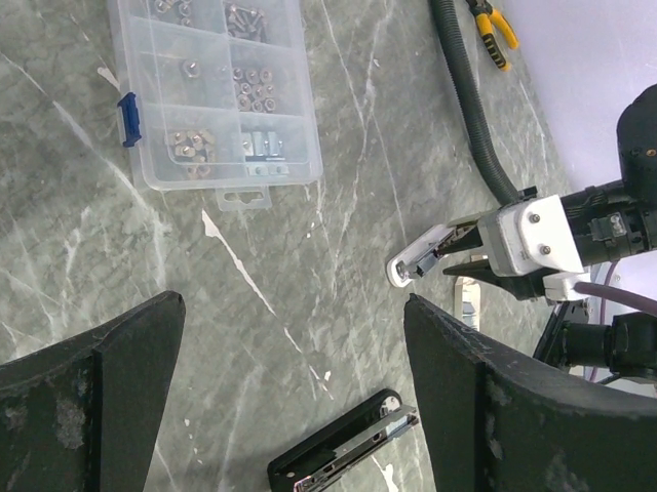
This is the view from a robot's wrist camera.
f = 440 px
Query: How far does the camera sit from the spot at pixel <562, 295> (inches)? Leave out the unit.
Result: 10.1
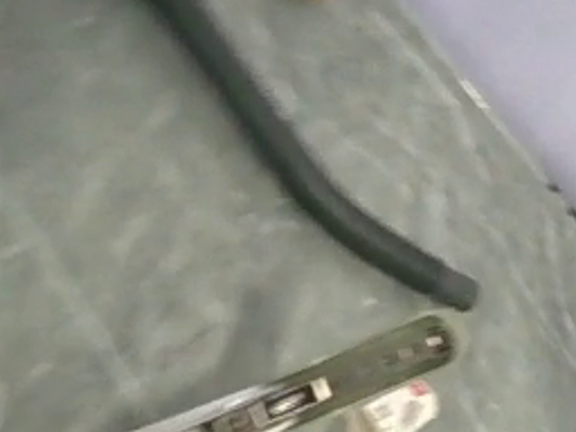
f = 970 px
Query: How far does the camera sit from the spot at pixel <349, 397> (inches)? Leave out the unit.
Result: 20.8
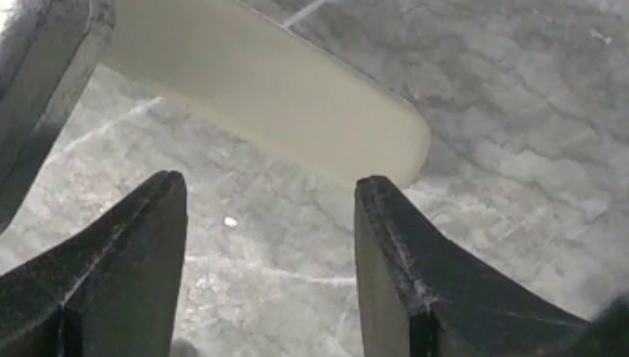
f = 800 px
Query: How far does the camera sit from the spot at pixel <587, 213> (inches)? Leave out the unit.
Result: 9.2
